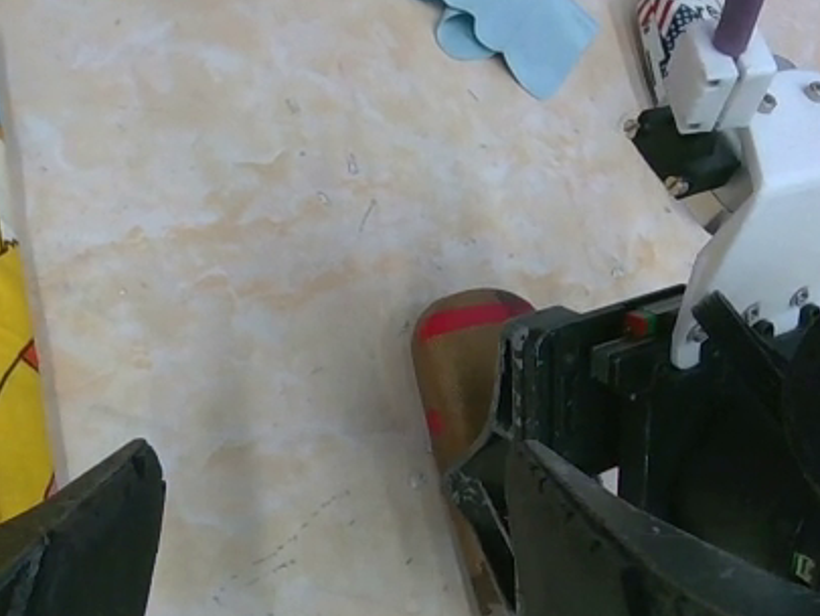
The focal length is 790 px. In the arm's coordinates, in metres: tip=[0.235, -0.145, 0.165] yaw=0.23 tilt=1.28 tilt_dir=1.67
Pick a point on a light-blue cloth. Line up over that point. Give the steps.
Light-blue cloth: at (507, 13)
Going straight down, the gripper lands at: (170, 561)
Gap right in the image ~ 0.156 m
Gap up in the image ~ 0.293 m
Image right, in the arm's axes = (cos(yaw), sin(yaw)) = (cos(0.23), sin(0.23)) = (0.974, 0.228)
Image up, in the arm's axes = (-sin(yaw), cos(yaw)) = (-0.228, 0.974)
Move = gap right * image right + gap up * image up = 0.156 * (0.974, 0.228) + 0.293 * (-0.228, 0.974) = (0.085, 0.321) m
New position = tip + move = (0.235, -0.145) + (0.085, 0.321) = (0.320, 0.176) m
Length of the move = sqrt(0.085**2 + 0.321**2) = 0.332 m
Lined up before moving (within 0.02 m)? 0.332 >= 0.02, so no
